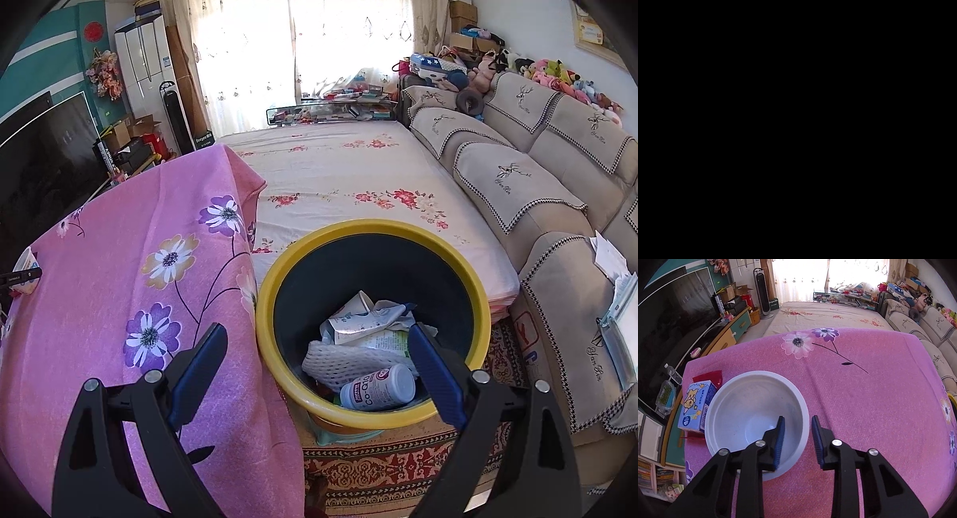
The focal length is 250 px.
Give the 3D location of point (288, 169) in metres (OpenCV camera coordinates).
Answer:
(-0.174, -0.553, 1.414)

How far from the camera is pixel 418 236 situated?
27.8 cm

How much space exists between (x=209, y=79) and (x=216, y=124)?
0.558m

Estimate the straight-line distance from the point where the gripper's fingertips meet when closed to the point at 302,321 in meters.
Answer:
0.195

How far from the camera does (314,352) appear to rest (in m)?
0.273

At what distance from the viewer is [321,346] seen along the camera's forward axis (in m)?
0.275

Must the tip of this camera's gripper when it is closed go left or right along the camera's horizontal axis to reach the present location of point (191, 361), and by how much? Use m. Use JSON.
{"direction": "left", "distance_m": 0.048}

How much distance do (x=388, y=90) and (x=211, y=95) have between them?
1922mm

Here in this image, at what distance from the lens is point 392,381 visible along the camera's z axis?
0.222 meters

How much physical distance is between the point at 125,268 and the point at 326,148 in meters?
1.618

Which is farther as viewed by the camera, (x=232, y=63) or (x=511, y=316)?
(x=232, y=63)

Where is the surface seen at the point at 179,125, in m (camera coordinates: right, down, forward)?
(-1.299, -1.275, 1.792)

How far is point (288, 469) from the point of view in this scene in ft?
0.476

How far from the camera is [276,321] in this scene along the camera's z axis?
0.788ft

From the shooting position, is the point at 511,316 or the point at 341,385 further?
the point at 511,316

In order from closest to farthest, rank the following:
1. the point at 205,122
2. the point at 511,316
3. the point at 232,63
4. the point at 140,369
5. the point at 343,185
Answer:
the point at 140,369
the point at 511,316
the point at 343,185
the point at 232,63
the point at 205,122

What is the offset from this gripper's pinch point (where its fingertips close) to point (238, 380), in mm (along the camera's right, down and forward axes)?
(-53, 43, 13)

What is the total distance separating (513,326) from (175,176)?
1.232 meters

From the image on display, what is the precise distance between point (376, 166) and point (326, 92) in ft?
4.795

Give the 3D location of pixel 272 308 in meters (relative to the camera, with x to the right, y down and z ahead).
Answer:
(-0.045, 0.047, 0.239)

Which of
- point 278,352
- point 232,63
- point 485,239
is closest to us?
point 278,352

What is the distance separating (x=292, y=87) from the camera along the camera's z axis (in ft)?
7.012

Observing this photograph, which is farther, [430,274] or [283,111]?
[283,111]

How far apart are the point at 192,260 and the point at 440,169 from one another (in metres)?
1.536

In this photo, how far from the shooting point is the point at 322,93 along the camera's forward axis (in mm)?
2183

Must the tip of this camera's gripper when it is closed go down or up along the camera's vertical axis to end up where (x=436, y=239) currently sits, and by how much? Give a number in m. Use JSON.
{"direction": "up", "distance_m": 0.062}

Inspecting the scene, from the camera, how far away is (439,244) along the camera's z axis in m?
0.262
